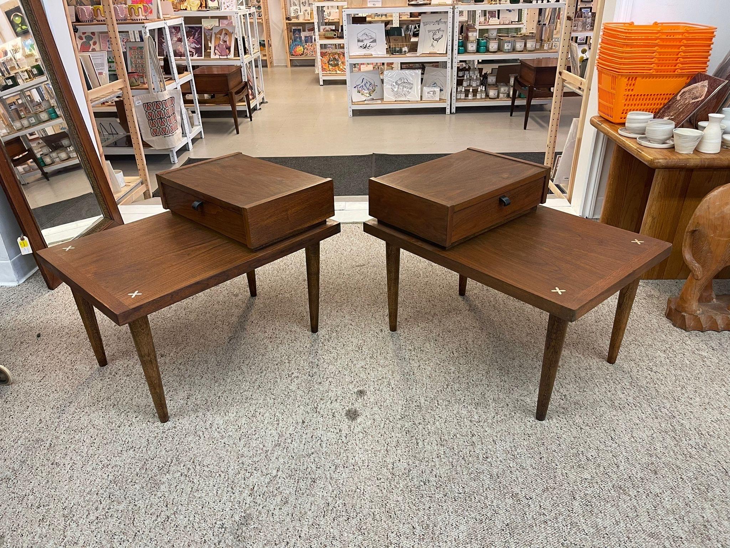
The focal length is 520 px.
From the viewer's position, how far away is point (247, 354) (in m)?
2.07

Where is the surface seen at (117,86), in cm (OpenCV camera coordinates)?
(-166, -125, 349)

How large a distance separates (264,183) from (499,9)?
517 cm

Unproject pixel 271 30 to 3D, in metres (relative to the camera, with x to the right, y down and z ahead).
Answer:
(-1.71, -4.45, 9.52)

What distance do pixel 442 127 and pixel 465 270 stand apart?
4267 mm

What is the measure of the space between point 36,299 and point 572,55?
10.9ft

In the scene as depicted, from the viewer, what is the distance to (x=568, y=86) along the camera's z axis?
3.28 meters

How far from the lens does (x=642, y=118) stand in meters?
2.32

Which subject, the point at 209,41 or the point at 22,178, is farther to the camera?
the point at 209,41

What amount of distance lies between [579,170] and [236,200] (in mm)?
2180

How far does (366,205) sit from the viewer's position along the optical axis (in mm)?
3441

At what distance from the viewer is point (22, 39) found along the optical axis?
2479mm

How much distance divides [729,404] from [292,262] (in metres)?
1.99

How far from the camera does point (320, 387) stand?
6.21ft

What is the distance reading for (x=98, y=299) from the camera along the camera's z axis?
57.9 inches

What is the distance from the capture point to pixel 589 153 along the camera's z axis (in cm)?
291

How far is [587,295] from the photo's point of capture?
1429mm

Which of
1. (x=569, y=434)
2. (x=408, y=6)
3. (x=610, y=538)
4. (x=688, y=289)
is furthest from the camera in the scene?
(x=408, y=6)

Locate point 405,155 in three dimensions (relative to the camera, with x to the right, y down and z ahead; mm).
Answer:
(361, -1058, 4645)

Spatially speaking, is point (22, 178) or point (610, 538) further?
point (22, 178)

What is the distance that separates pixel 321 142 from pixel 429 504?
14.0 ft

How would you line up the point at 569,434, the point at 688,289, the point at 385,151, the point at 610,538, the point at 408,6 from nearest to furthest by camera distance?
the point at 610,538, the point at 569,434, the point at 688,289, the point at 385,151, the point at 408,6

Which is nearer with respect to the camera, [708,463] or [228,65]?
[708,463]
